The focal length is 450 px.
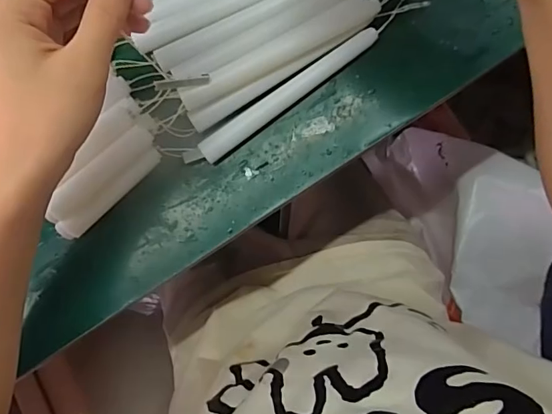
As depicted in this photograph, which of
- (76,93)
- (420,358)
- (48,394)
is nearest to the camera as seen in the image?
(76,93)

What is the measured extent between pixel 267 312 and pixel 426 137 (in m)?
0.575

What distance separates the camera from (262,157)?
332 mm

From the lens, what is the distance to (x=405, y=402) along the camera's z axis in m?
0.252

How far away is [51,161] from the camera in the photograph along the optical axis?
0.228 m

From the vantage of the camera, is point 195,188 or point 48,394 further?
point 48,394

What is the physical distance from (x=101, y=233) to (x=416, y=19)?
0.281m

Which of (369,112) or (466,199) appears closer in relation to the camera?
(369,112)

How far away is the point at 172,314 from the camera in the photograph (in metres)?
0.614

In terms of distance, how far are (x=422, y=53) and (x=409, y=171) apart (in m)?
0.633

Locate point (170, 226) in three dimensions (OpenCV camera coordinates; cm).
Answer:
(-7.8, 1.5, 33.7)

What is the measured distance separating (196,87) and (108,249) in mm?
139

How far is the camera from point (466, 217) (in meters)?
0.701

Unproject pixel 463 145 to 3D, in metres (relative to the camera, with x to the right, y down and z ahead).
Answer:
(0.309, -0.101, 0.747)

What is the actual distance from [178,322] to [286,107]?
380mm

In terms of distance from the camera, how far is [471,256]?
69.9 cm

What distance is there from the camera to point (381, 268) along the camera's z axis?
1.784ft

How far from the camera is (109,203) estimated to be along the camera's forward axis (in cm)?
33.3

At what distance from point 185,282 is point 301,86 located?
0.378m

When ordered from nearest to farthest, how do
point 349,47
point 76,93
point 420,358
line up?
point 76,93
point 420,358
point 349,47

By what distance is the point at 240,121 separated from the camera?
0.325 metres

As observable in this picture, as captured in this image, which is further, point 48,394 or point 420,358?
point 48,394

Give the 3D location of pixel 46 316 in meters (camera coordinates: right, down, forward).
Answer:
(-0.169, 0.081, 0.335)
